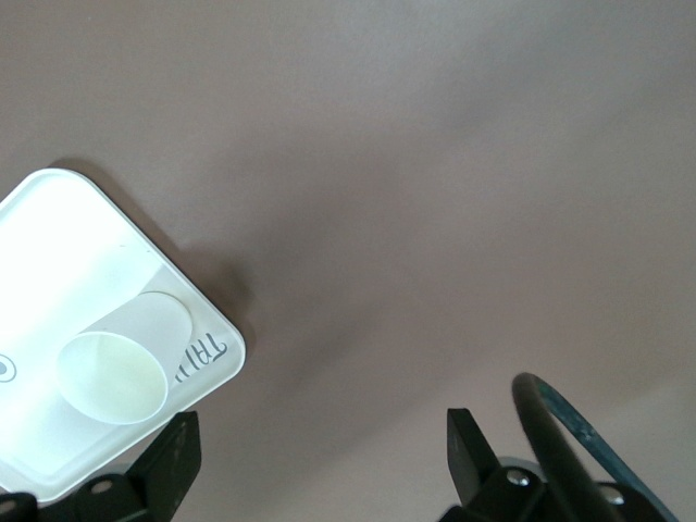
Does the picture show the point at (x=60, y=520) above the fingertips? no
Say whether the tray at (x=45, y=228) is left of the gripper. yes
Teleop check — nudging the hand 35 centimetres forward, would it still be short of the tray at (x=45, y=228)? no
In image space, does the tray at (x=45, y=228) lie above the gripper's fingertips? yes
